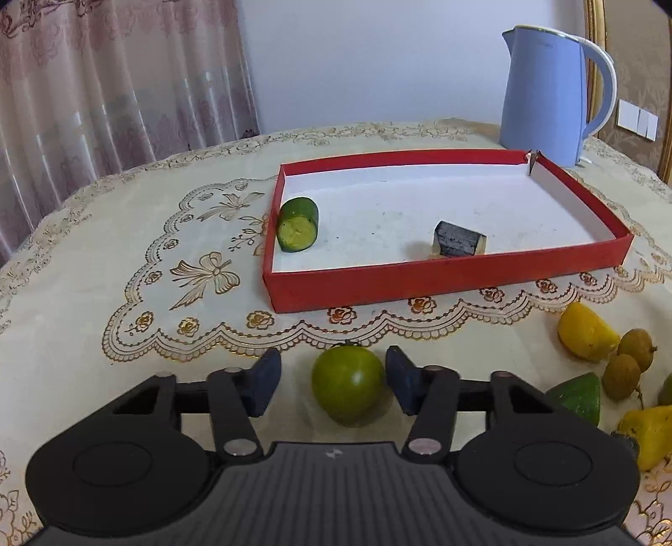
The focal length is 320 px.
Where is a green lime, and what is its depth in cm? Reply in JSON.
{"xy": [348, 376], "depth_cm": 13.4}
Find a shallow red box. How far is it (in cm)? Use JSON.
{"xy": [451, 182], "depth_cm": 32.3}
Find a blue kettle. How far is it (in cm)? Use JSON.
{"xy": [547, 87], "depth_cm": 32.5}
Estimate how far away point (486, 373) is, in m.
0.154
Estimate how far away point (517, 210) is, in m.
0.275
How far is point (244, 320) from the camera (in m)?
0.198
